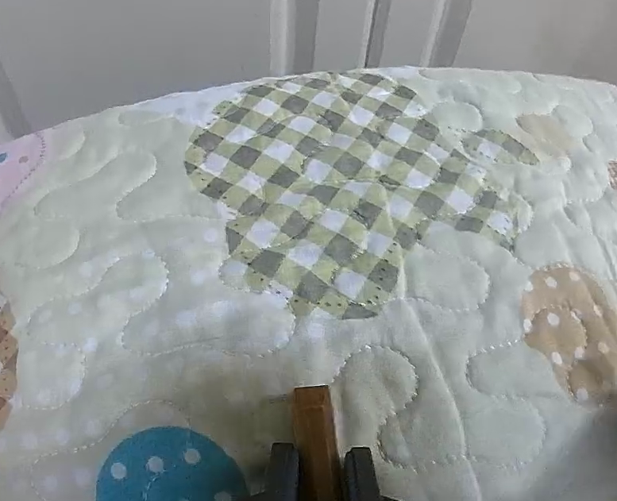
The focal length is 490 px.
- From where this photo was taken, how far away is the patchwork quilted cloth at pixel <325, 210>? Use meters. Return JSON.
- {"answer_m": 0.163}
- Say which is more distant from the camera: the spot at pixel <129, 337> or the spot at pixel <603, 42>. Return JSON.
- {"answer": "spot at pixel <603, 42>"}
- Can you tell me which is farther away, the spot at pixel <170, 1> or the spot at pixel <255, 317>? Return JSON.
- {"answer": "spot at pixel <170, 1>"}
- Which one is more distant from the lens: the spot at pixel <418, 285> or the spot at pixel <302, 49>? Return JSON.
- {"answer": "spot at pixel <302, 49>"}
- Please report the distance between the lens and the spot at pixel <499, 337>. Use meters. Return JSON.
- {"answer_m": 0.141}
